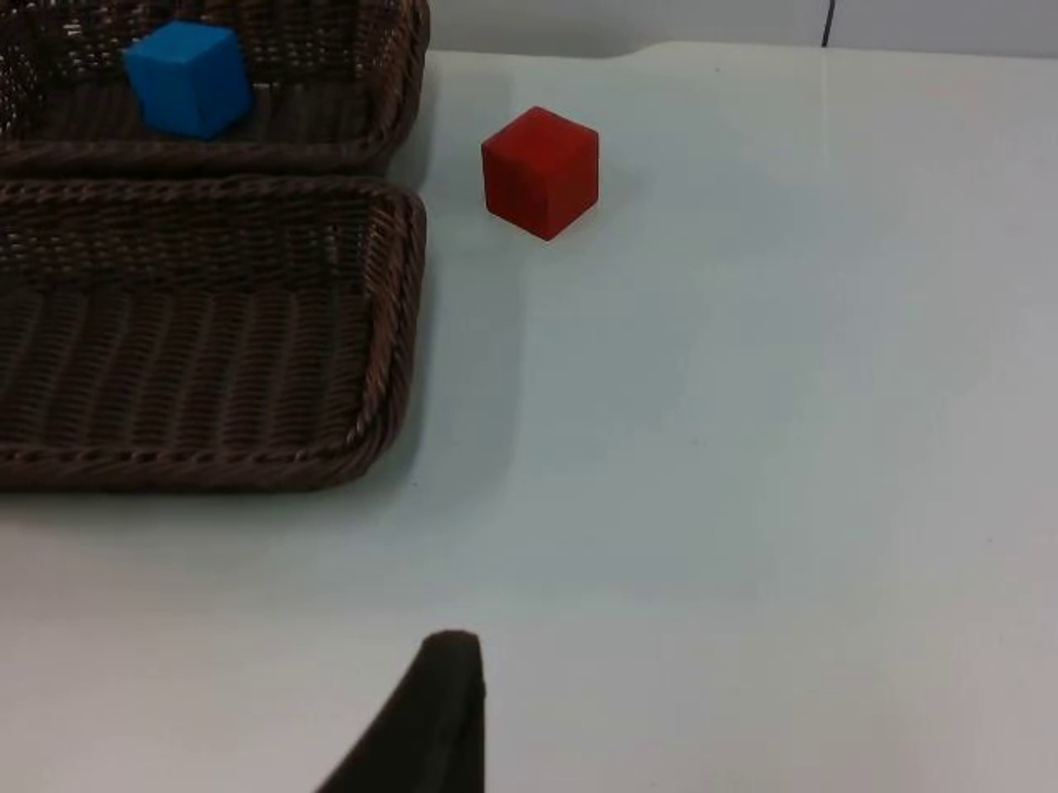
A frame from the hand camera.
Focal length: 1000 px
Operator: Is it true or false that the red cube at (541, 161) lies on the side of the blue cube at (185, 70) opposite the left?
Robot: true
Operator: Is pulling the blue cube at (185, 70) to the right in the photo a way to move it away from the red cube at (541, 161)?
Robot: no
